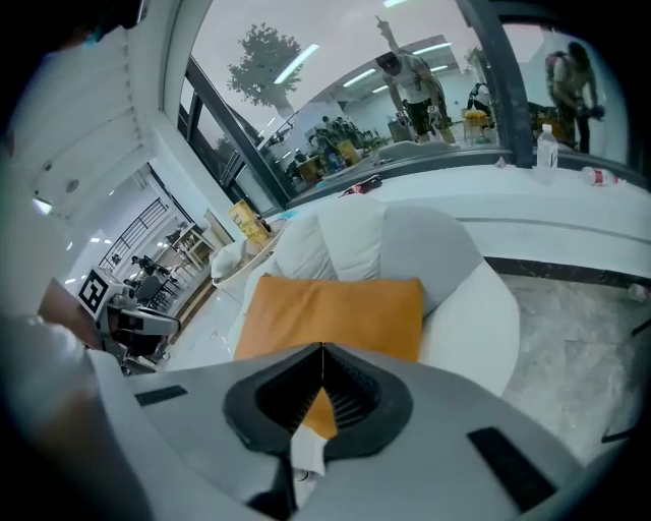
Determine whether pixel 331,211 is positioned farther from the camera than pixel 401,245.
yes

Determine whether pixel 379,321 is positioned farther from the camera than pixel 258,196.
no

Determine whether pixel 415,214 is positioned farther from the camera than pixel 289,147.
no

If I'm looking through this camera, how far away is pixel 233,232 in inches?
78.8 inches

